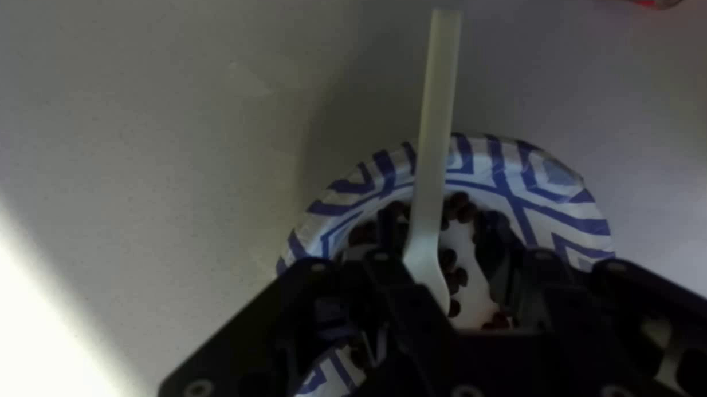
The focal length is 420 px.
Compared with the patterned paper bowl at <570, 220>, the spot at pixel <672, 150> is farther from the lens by 3 cm.
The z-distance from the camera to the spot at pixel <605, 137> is 20 cm.
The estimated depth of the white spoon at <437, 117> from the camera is 15 cm.
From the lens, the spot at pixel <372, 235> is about 18 cm away.
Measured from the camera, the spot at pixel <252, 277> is 20 cm away.
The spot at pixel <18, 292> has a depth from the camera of 18 cm.
